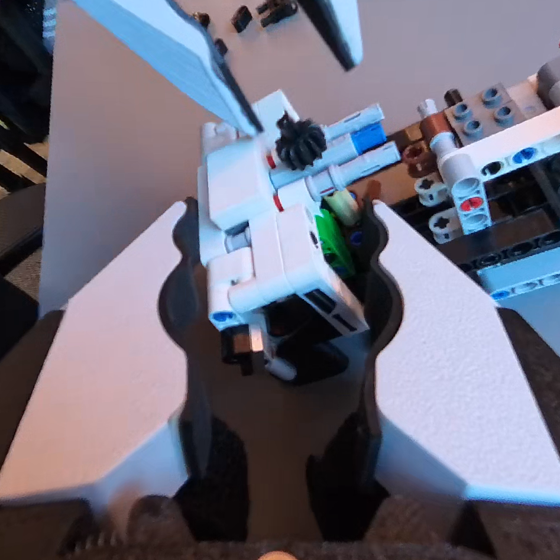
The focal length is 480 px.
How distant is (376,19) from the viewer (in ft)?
0.78

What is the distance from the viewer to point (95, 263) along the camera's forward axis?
258mm

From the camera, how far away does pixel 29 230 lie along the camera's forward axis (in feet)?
1.31

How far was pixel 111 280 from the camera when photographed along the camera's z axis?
0.10m

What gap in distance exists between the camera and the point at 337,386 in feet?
0.54

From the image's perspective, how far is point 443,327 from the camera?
0.09 meters

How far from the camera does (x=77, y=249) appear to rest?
0.27m

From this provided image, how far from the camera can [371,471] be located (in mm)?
77

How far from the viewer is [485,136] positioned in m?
0.12
